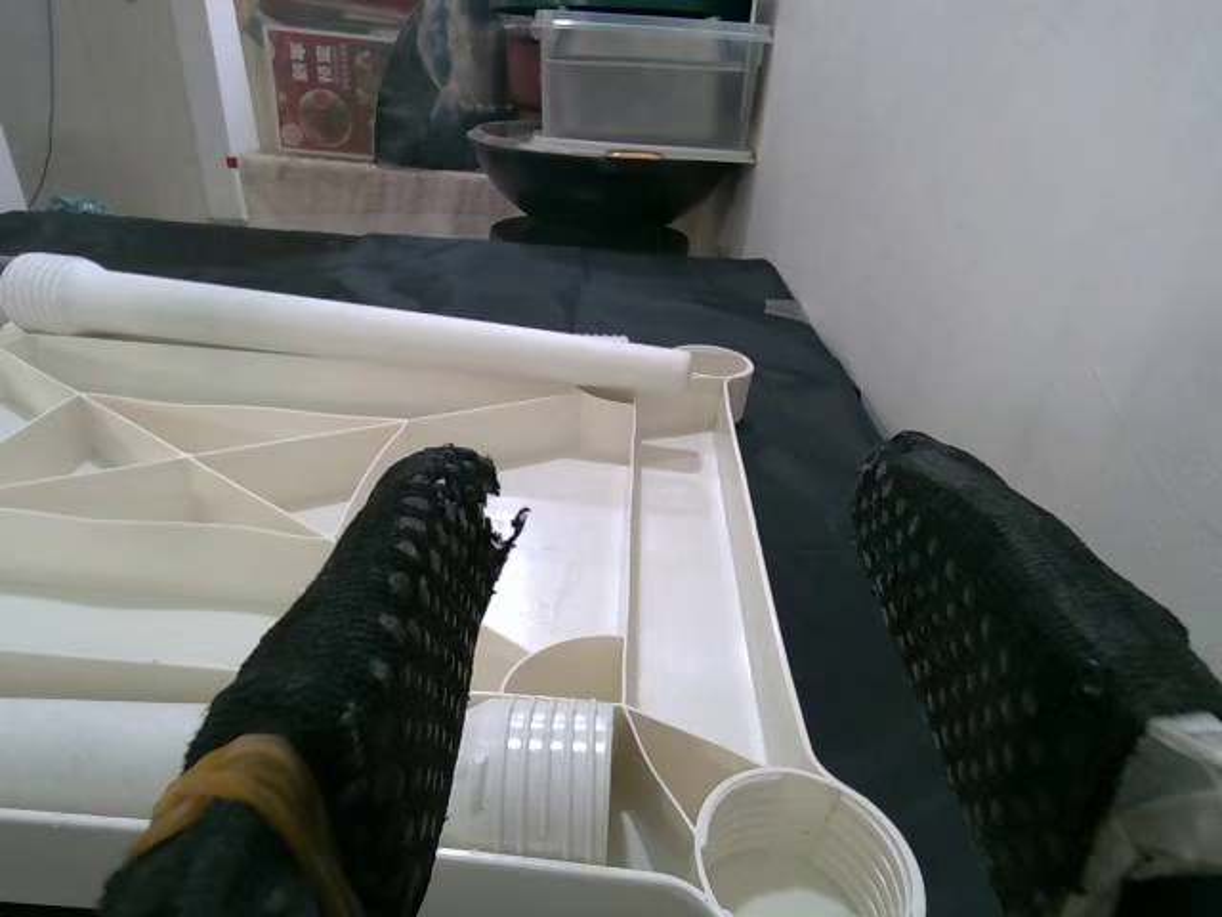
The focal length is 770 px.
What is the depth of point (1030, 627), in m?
0.064
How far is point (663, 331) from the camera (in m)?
0.584
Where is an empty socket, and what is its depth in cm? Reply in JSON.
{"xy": [802, 870], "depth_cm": 19.6}
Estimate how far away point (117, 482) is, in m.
0.309
